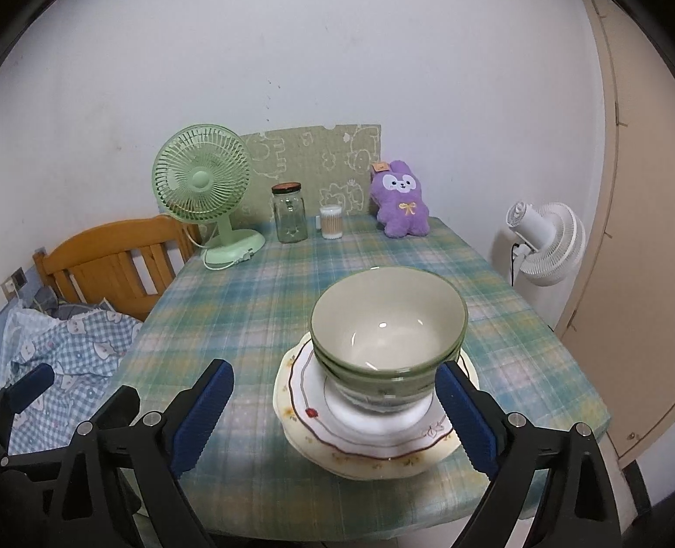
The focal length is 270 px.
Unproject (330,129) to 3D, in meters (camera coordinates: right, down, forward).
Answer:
(-0.016, -0.392, 0.652)

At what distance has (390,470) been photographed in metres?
0.166

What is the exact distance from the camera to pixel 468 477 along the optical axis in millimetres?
178

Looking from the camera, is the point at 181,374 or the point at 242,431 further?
the point at 181,374

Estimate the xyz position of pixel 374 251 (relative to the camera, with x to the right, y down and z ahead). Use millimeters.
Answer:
(81, -50, 590)

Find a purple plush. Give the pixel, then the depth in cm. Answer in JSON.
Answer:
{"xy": [400, 200], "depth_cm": 63.8}

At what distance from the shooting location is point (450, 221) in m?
0.814

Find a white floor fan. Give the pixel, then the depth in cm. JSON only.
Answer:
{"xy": [544, 239], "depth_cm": 63.8}

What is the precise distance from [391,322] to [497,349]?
0.199m

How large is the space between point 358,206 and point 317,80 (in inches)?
15.29

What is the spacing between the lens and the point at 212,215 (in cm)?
52.2

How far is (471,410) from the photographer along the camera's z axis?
0.248ft

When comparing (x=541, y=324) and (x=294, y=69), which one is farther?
(x=294, y=69)

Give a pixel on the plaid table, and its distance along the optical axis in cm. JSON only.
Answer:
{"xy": [257, 295], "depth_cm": 46.8}

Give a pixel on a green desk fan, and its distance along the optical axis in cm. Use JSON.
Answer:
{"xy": [205, 187], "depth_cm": 46.3}

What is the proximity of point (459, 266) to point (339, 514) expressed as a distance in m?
0.489

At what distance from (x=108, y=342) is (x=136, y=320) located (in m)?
0.140

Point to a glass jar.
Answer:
(290,217)

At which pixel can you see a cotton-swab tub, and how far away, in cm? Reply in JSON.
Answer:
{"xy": [331, 222], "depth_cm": 64.4}

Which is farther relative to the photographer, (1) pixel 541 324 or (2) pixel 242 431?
(1) pixel 541 324

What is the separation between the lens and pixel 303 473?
0.661 ft

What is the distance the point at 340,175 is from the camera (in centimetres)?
72.0

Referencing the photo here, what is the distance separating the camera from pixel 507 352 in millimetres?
311
